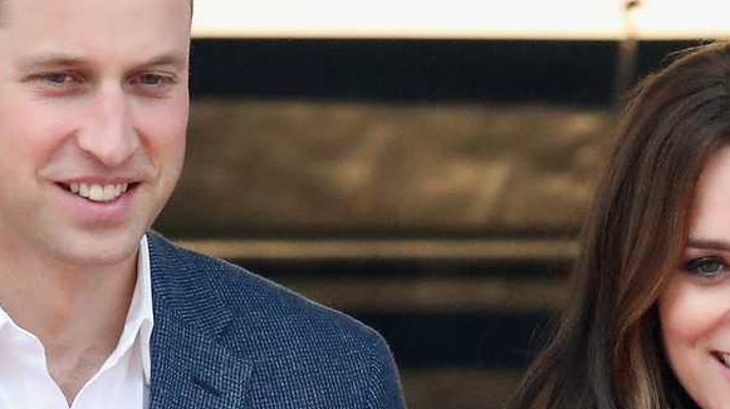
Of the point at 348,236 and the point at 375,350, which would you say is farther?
the point at 348,236

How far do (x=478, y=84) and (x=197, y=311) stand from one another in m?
4.03

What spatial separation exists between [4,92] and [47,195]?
153 millimetres

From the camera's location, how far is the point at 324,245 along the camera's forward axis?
31.3 ft

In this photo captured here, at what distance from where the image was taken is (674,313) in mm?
5190

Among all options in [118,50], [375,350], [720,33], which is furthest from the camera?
[720,33]

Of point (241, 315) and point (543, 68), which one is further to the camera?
point (543, 68)

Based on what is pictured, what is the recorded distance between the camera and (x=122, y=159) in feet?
14.9

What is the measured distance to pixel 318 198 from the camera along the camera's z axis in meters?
9.44

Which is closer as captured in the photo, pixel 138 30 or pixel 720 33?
pixel 138 30

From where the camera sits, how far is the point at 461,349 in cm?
993

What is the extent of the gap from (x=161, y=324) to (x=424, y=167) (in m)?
4.41

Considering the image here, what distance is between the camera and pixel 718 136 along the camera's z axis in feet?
16.8

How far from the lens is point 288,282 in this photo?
9.58 m

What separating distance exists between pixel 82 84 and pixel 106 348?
52cm

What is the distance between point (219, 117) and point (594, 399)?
12.5 ft

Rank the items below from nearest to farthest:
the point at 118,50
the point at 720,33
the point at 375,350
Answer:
the point at 118,50 < the point at 375,350 < the point at 720,33

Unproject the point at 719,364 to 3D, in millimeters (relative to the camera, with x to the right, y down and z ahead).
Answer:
(545, 246, 5151)

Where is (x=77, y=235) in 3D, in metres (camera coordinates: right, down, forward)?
(-0.39, 0.04, 4.57)

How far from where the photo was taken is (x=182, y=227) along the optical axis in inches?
369

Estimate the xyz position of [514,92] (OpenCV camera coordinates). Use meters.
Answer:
(0.41, -0.31, 9.18)

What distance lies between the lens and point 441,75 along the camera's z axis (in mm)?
9074

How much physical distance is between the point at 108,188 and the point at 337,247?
4.96m
